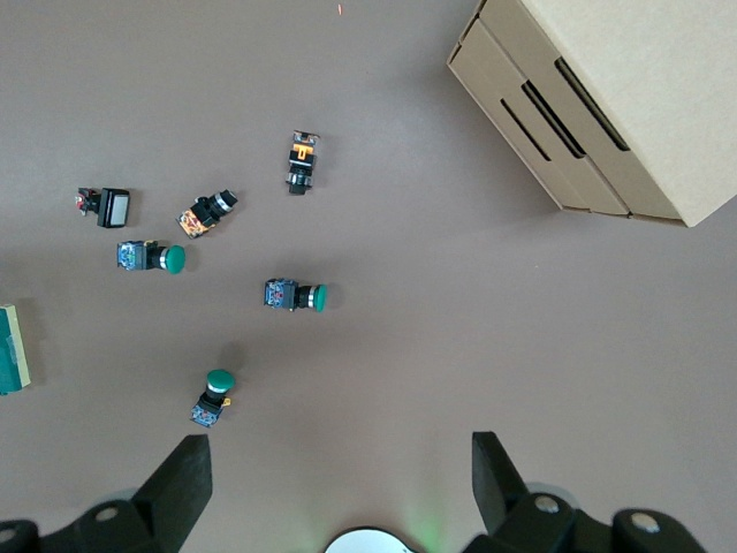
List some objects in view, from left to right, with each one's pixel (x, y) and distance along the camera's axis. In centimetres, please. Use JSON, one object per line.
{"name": "teal box", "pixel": [14, 371], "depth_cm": 62.2}
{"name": "small robot with teal top", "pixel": [131, 255], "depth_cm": 58.0}
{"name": "small robot with teal top", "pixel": [209, 408], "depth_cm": 62.4}
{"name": "small robot with teal top", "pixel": [287, 294], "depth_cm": 58.8}
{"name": "beige drawer cabinet", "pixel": [625, 107], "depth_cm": 32.3}

